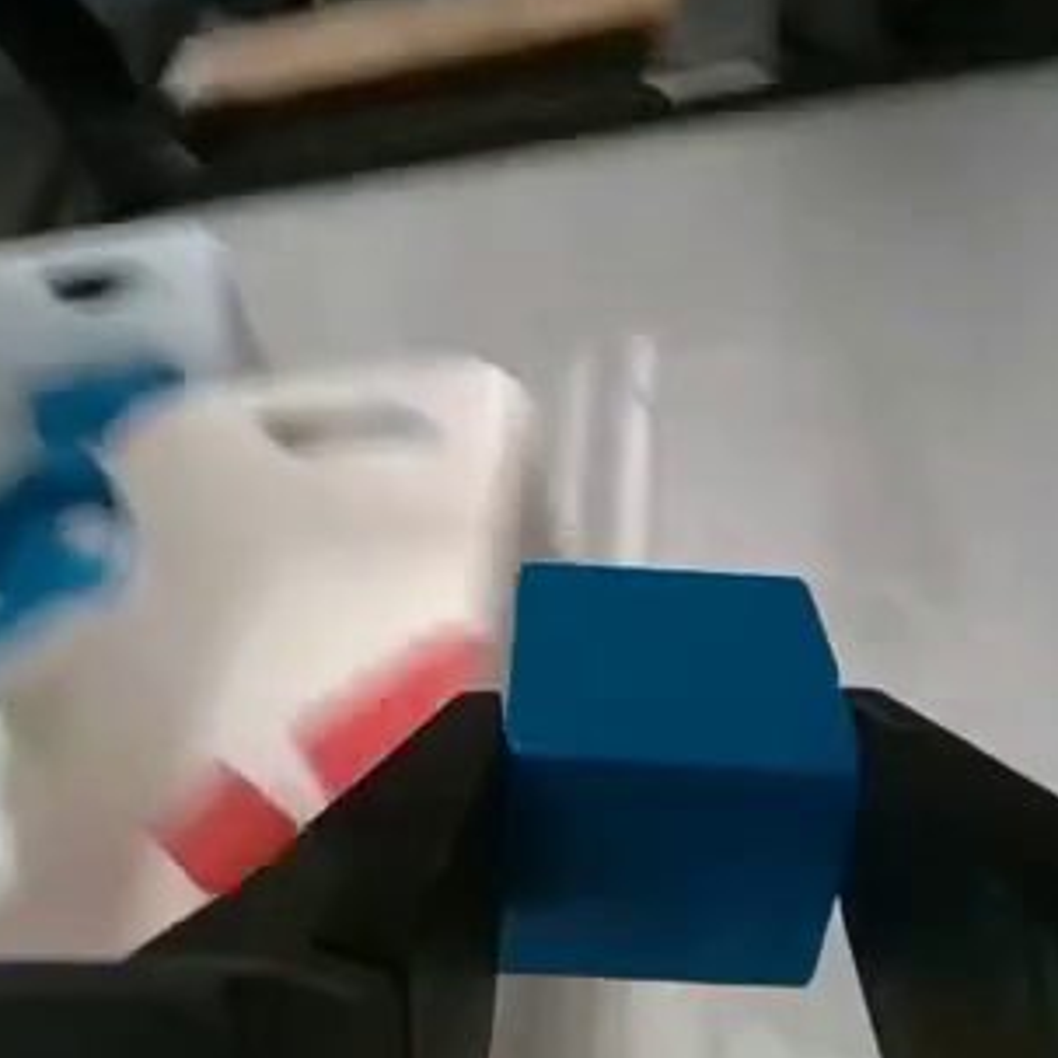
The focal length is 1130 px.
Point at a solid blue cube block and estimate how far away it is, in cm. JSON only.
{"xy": [679, 724], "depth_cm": 9.4}
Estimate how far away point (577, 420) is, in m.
0.422
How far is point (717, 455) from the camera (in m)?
0.392
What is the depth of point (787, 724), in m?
0.094
